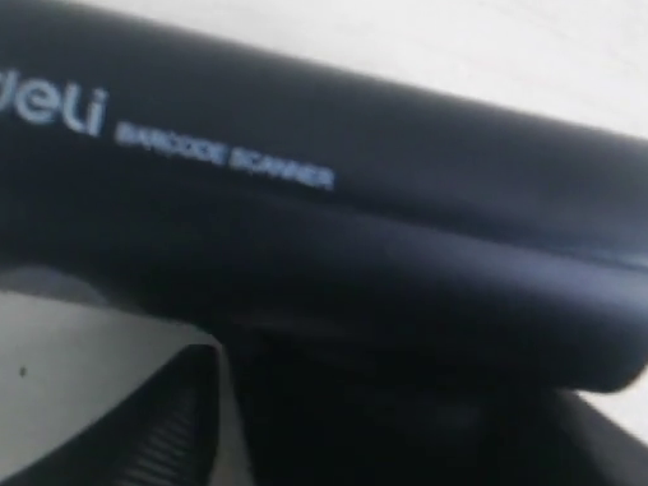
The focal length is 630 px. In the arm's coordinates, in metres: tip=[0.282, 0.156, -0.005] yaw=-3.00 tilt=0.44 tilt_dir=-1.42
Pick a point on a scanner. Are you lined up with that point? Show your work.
Scanner: pixel (329, 191)
Spot straight below the gripper: (361, 393)
Error right in the picture ≈ -0.005 m
Error up in the picture ≈ 0.033 m
Picture right, in the arm's axes = (cos(yaw), sin(yaw)) = (cos(-3.00), sin(-3.00)) = (-0.990, -0.141)
Picture up, in the arm's axes = (-sin(yaw), cos(yaw)) = (0.141, -0.990)
Move = error right · picture right + error up · picture up = -0.005 · (-0.990, -0.141) + 0.033 · (0.141, -0.990) = (0.010, -0.032) m
New position = tip + move = (0.282, 0.156) + (0.010, -0.032) = (0.292, 0.124) m
Length of the move = √(0.010² + (-0.032)²) = 0.034 m
Lined up (within 0.02 m)? 0.034 ≥ 0.02, so no
